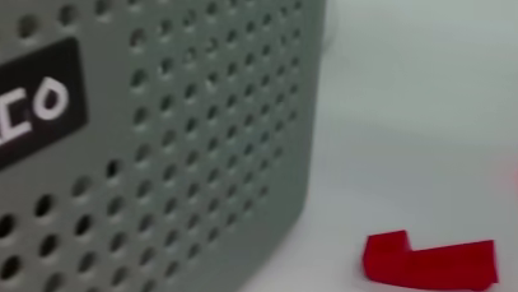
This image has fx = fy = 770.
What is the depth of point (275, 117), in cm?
26.0
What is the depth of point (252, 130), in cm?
24.7
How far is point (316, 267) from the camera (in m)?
0.293
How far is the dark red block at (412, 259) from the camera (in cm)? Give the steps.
Physical size ≈ 4.9 cm
Edges: (361, 254), (496, 269)
Size in the image = √((496 − 361)² + (269 − 254)²) = 136 px
Depth = focal length × physical size ÷ size in the image = 770 × 4.9 ÷ 136 = 27.7 cm
